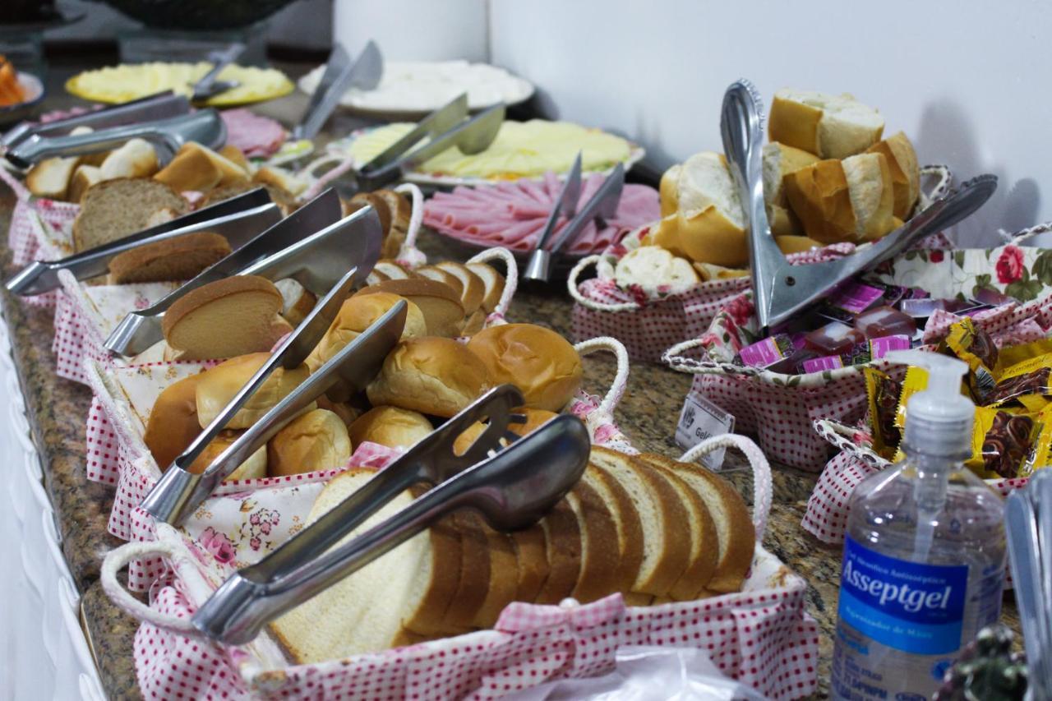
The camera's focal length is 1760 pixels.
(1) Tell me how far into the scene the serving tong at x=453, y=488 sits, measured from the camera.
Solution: ~834 millimetres
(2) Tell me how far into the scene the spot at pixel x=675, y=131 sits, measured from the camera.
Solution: ~1763 millimetres
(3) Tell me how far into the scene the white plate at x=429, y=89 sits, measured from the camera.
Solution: ~2149 millimetres
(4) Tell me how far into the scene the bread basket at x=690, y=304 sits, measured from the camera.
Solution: ~1254 millimetres
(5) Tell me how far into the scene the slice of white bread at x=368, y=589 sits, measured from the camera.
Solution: ~854 millimetres
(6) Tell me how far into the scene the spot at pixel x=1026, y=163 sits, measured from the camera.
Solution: ~1217 millimetres
